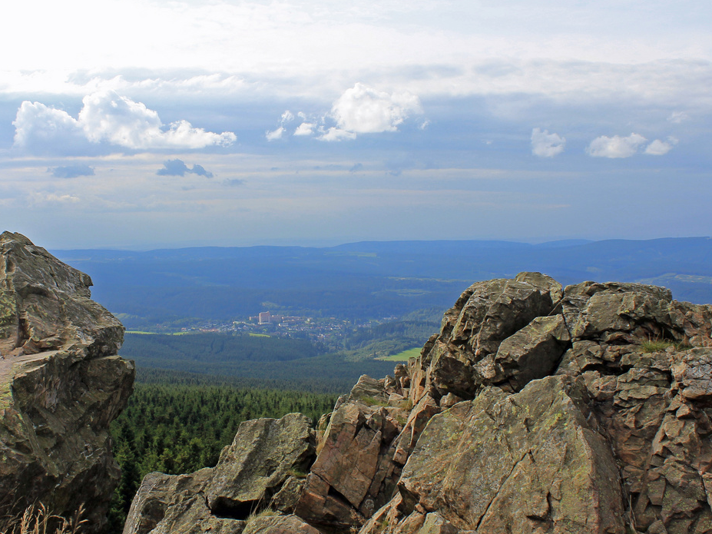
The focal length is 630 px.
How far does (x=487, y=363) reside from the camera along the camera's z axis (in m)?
17.7

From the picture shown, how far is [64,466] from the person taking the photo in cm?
1561

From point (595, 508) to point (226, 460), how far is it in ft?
37.5

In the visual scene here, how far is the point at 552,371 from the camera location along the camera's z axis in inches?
680

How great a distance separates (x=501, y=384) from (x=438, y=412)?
6.51ft

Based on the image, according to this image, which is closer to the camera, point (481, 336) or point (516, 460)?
point (516, 460)

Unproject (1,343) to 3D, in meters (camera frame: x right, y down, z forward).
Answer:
(-10.41, 2.29, 17.54)

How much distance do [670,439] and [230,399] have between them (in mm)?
61236

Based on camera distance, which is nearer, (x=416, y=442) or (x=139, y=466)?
(x=416, y=442)

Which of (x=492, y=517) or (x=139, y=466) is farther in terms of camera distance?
(x=139, y=466)

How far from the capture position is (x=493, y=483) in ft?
47.3

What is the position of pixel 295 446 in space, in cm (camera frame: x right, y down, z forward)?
(-200, 573, 2012)

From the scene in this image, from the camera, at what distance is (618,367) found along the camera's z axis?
16.2m

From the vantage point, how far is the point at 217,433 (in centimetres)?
5026

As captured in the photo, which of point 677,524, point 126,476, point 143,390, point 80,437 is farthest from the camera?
point 143,390

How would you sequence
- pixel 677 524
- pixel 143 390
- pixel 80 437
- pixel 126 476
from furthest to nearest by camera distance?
pixel 143 390 > pixel 126 476 > pixel 80 437 > pixel 677 524

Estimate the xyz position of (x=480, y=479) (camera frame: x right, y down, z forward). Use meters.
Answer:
(2.72, 4.74, 14.58)

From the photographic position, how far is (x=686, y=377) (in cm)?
1471

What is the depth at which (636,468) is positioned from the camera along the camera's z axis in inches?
568

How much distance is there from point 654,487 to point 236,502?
35.8ft

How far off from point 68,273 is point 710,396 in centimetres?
2063

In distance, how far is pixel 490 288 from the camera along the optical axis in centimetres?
1971

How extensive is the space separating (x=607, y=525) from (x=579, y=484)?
2.78 ft
